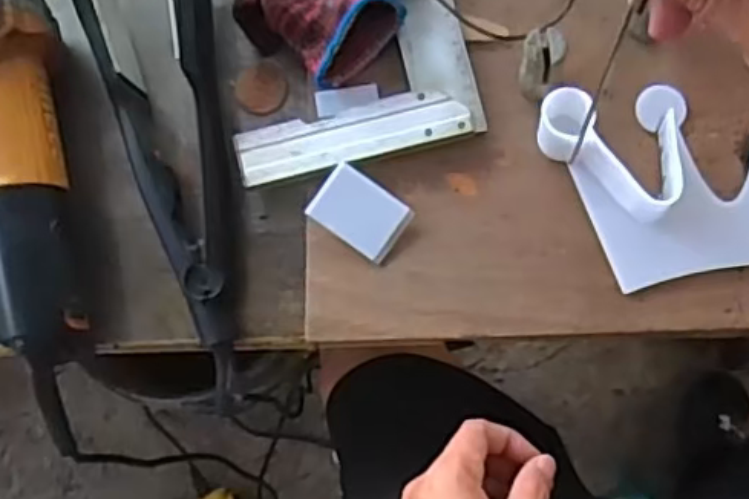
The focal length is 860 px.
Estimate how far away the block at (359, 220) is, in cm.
52.1
